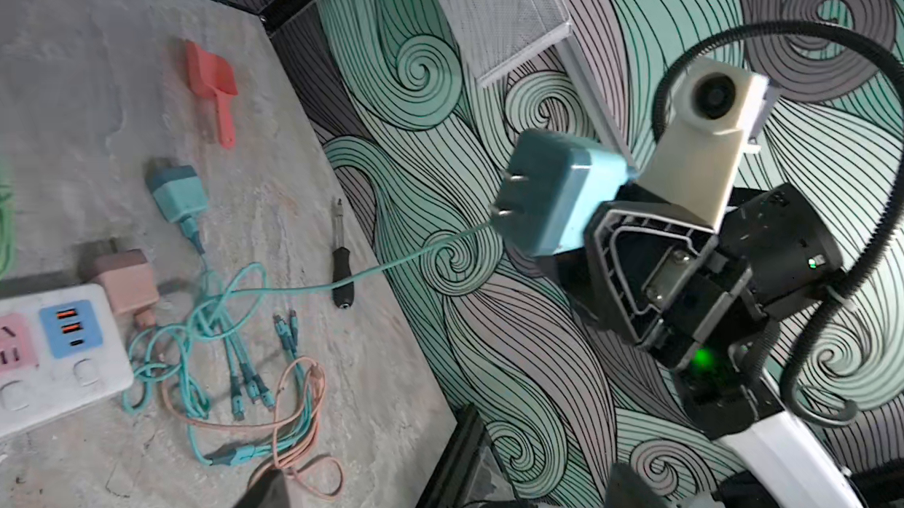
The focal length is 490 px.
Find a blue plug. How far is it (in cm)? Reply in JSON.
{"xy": [565, 201], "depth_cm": 18.0}
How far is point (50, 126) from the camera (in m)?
0.42
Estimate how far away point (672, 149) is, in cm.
26.3
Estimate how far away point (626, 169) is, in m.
0.20
